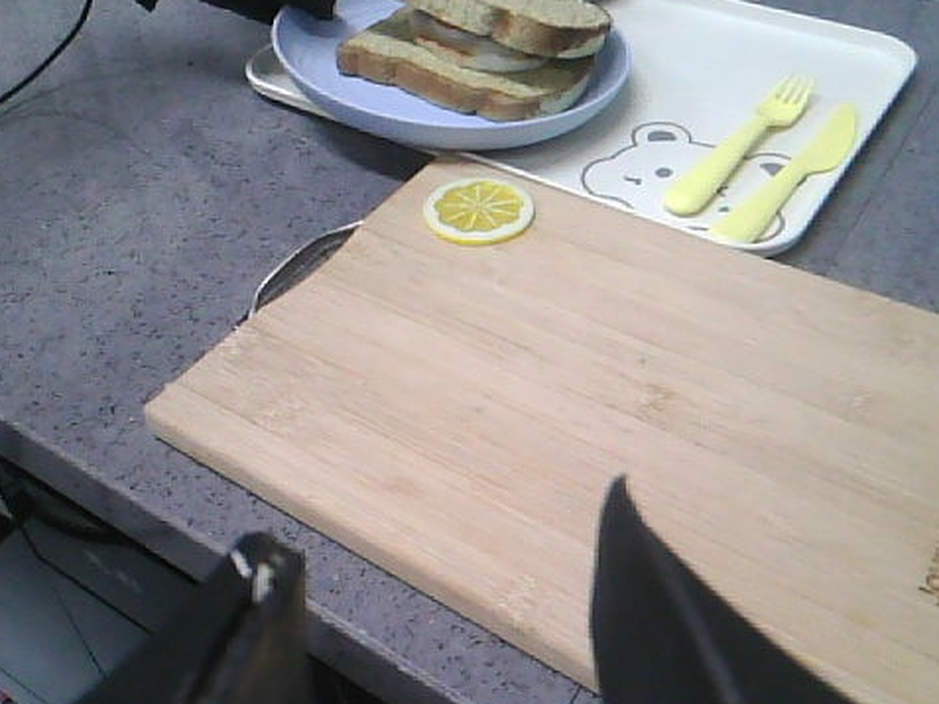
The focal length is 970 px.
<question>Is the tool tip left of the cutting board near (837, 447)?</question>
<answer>Yes.</answer>
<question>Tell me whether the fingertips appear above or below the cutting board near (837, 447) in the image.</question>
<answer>Below.</answer>
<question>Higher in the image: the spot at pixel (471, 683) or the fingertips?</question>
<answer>The fingertips.</answer>
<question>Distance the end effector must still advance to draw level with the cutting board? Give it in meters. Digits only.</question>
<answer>0.251</answer>
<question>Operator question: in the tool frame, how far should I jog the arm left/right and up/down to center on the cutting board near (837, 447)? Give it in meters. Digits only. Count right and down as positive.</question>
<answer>0.160, 0.109</answer>
